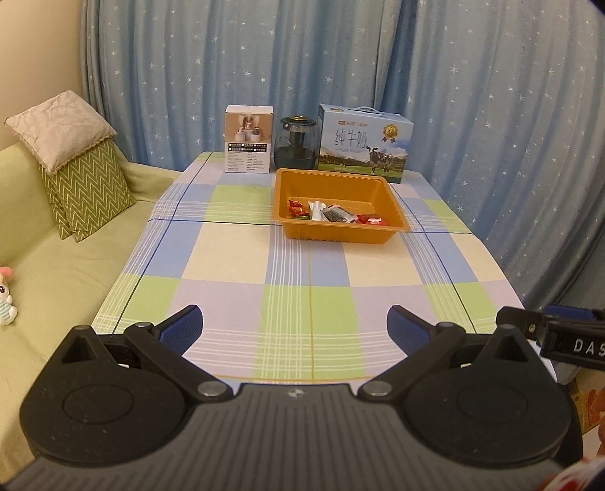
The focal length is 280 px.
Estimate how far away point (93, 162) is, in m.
0.996
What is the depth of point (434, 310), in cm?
44.8
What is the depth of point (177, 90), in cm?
109.3
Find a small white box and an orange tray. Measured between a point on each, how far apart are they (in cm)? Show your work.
Small white box: at (248, 125), depth ≈ 73.5 cm
Orange tray: at (362, 195), depth ≈ 70.1 cm
Offset across the image ≈ 36.2 cm
Depth offset = 73.5 − 70.1 = 3.4 cm
Straight-line distance = √(offset across the image² + depth offset²) = √(36.2² + 3.4²) = 36.4 cm
